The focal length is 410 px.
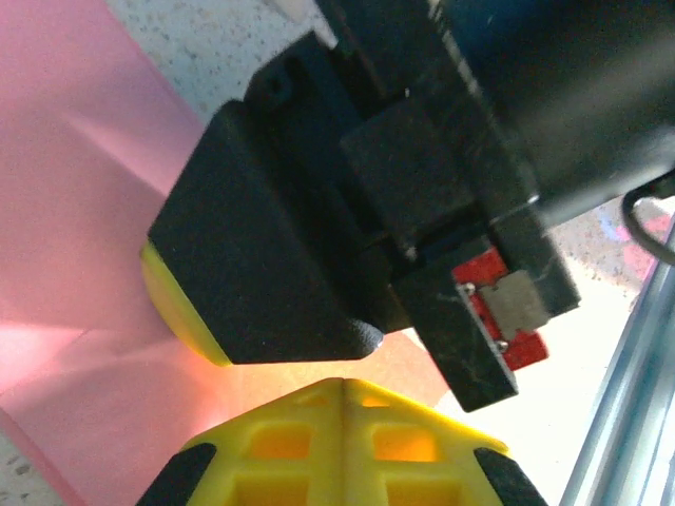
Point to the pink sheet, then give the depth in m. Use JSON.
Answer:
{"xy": [84, 211], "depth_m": 0.126}

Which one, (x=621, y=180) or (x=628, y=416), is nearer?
(x=621, y=180)

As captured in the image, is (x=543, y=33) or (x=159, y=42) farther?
(x=159, y=42)

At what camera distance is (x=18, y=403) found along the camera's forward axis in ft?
0.348

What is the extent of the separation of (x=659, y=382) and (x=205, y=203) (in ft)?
0.810

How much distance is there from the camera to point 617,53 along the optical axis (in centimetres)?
6.1

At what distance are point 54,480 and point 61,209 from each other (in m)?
0.075

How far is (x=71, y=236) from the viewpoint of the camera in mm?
123

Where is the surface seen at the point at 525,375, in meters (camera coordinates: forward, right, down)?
(0.178, 0.082, 0.054)

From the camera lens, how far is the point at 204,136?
81 millimetres

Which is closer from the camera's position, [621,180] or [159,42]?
[621,180]

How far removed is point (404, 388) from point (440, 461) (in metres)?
0.094

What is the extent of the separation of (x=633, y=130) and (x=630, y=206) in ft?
0.095

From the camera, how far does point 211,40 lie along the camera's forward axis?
0.164 metres

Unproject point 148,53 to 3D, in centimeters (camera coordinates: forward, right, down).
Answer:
(15.1, -7.0, -7.4)

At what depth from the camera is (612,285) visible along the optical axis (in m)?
0.221

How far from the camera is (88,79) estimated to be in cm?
13.9

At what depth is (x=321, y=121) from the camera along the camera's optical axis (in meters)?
0.080
